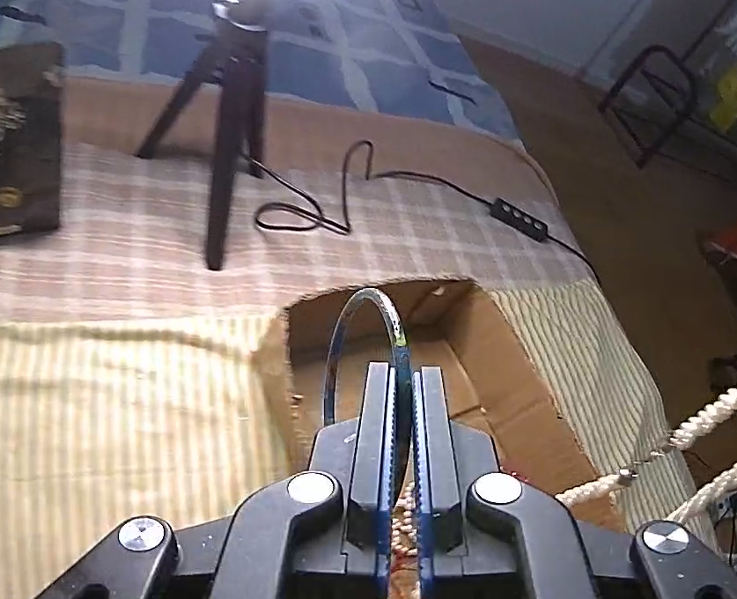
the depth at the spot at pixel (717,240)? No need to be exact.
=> 61 in
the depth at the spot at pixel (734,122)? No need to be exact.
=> 69 in
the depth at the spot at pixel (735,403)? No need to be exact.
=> 5 in
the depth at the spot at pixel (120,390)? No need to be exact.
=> 12 in
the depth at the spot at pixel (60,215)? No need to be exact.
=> 13 in
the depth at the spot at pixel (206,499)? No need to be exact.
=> 12 in
